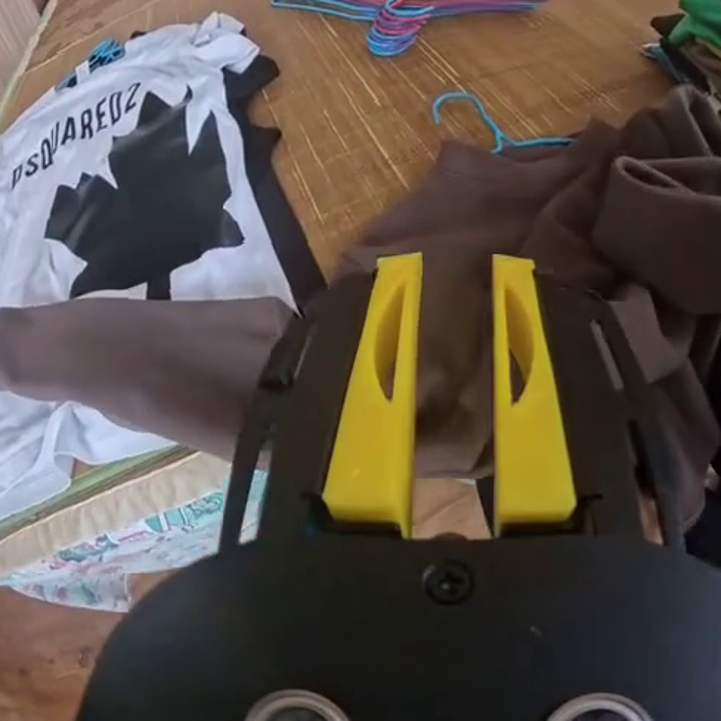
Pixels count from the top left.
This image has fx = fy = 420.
pixel column 135, row 61 z-depth:
0.608m
pixel column 316, row 197/pixel column 207, row 22 farther from lens:
pixel column 207, row 22
sensor-to-pixel column 209, row 339 distance:
0.416m
distance from camera to pixel column 149, row 392:
0.393m
pixel column 537, row 188 depth (from camera):
0.390m
pixel column 550, row 415 depth estimate:
0.074m
real distance pixel column 207, row 22 to pixel column 135, row 61:
0.161m
